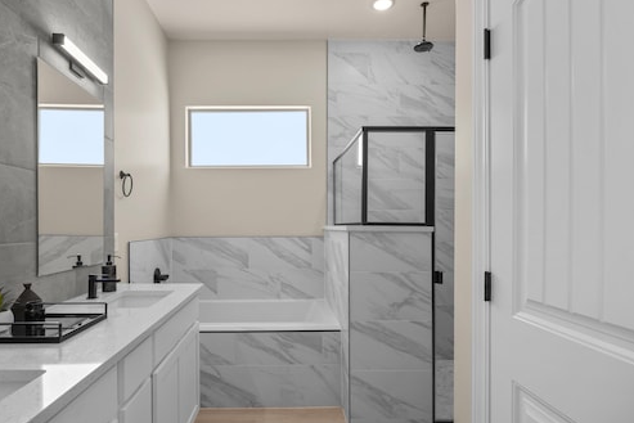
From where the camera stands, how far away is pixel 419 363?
2.89 m

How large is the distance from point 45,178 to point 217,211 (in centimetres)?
241

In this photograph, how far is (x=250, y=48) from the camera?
171 inches

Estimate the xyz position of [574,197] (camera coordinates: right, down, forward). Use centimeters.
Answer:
(58, -3, 104)

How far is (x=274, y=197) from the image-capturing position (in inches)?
171

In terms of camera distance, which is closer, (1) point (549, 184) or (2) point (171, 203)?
(1) point (549, 184)

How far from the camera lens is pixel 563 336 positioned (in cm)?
108

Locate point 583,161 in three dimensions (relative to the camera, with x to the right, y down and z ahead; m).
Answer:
(0.59, -0.11, 1.02)

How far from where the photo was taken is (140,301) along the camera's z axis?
7.75ft

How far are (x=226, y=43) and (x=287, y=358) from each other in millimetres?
3048

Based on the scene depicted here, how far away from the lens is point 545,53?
1.16 meters

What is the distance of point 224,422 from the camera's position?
2.88 metres

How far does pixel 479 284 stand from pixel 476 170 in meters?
0.38

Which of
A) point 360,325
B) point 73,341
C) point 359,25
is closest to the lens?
point 73,341

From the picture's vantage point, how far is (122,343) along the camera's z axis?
4.32ft

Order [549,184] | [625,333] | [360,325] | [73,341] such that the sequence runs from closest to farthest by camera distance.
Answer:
[625,333], [549,184], [73,341], [360,325]

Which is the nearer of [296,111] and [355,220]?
[355,220]

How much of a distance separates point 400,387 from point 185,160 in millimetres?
2861

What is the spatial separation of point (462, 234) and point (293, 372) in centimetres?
199

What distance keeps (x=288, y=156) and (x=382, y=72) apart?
48.8 inches

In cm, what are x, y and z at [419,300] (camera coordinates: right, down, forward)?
(67, 58, 291)

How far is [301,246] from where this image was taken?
4320mm

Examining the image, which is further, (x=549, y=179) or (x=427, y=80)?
(x=427, y=80)
